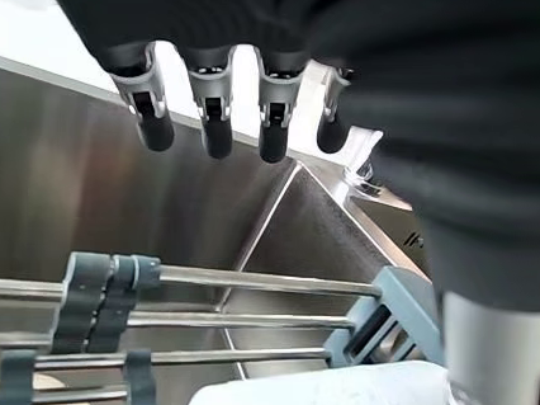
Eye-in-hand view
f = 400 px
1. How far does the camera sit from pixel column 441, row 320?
6.7 centimeters
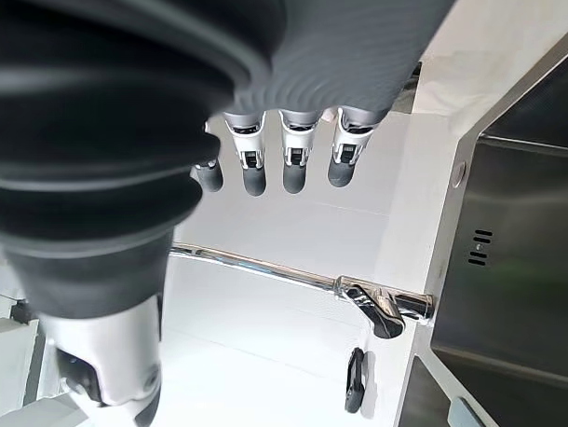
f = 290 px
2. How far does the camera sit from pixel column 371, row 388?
72.4 centimeters
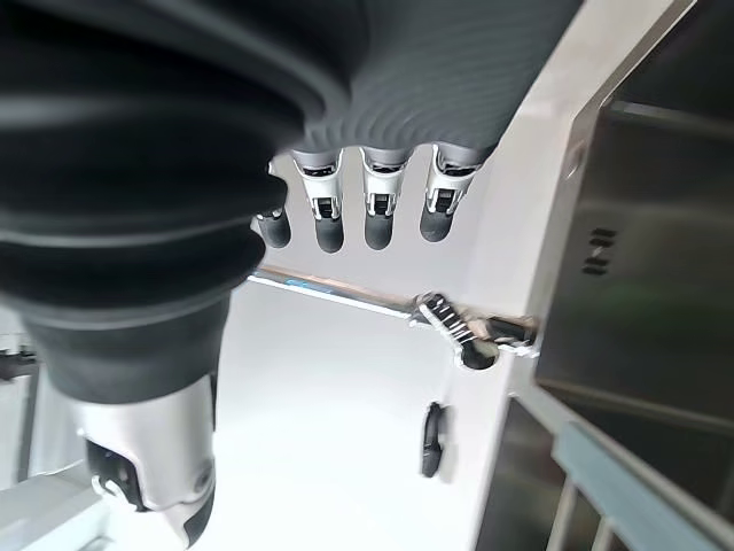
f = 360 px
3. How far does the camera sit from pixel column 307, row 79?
6.1 centimeters
